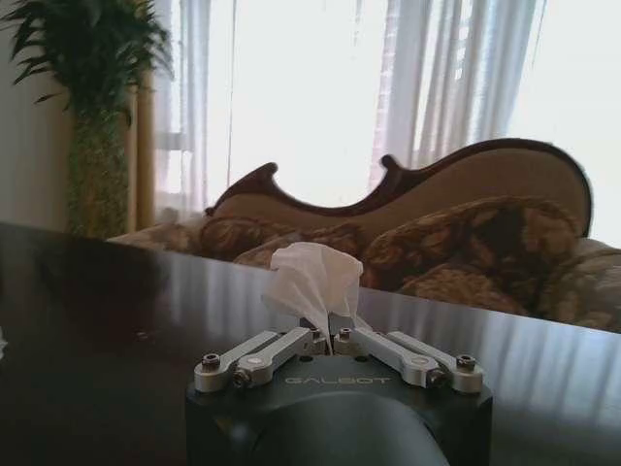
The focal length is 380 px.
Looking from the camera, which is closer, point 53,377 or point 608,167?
point 53,377

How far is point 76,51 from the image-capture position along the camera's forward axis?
1752 millimetres

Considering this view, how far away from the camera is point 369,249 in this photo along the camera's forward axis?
4.829ft

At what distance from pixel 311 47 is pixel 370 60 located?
355mm

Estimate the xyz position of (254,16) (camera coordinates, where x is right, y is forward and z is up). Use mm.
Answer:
(-308, 2270, 1317)

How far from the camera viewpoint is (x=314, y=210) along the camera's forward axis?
5.731ft

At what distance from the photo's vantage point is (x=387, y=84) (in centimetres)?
212.6

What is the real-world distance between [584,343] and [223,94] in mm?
2402

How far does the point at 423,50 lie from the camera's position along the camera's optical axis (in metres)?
2.046

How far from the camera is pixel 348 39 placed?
2.138m

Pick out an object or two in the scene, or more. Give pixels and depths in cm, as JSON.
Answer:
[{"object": "tabletop", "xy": [87, 320], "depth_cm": 36.1}]

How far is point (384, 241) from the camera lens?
4.725 ft

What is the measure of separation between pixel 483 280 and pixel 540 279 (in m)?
0.191

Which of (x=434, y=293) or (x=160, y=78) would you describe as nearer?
(x=434, y=293)

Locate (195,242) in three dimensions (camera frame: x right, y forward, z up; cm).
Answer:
(-47.2, 162.4, -2.9)

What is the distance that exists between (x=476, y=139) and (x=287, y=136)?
108.5cm

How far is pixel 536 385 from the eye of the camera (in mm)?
310

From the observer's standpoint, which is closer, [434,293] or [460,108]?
[434,293]
